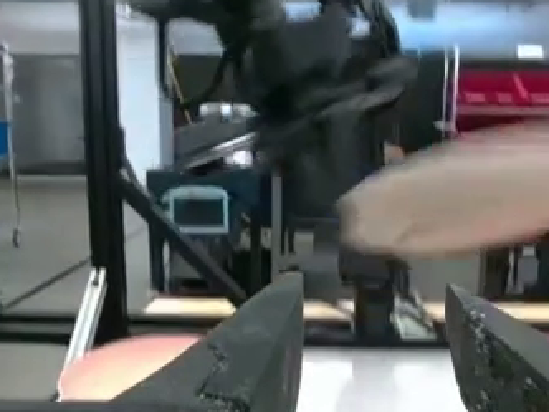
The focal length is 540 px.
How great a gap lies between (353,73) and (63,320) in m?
0.567

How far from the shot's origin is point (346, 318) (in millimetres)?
744

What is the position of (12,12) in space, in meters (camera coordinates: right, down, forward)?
(-1.913, -1.421, 4.024)

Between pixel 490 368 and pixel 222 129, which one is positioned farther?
pixel 222 129

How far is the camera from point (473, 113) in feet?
11.973

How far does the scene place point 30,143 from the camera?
4248mm

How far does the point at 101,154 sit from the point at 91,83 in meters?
0.086

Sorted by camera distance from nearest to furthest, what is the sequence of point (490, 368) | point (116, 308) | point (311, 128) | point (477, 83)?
point (490, 368) < point (311, 128) < point (116, 308) < point (477, 83)

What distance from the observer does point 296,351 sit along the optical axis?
0.304 ft

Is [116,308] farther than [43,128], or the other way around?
[43,128]

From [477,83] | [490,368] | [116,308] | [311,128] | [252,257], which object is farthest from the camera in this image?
[477,83]

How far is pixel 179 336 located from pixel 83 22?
40.3 cm

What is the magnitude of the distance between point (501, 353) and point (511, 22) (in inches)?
177.17

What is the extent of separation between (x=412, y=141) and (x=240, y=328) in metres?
3.936

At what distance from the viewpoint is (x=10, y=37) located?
4047mm

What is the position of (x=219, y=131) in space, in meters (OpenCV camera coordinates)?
(-0.036, -0.050, 0.361)

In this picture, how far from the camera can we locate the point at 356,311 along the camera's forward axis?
27.76 inches

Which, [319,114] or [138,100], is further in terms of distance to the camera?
[138,100]

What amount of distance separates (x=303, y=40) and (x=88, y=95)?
391mm

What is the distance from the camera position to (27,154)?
424.0 centimetres

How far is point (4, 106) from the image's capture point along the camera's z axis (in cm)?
395.7

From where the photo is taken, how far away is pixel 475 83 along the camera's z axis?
11.899 feet

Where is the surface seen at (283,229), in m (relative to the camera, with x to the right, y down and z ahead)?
(0.052, 0.116, 2.709)
